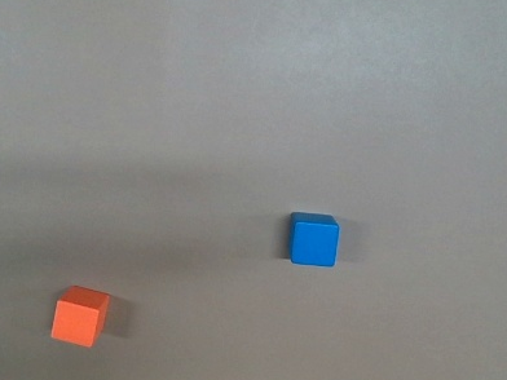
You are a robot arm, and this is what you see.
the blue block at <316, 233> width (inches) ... 2
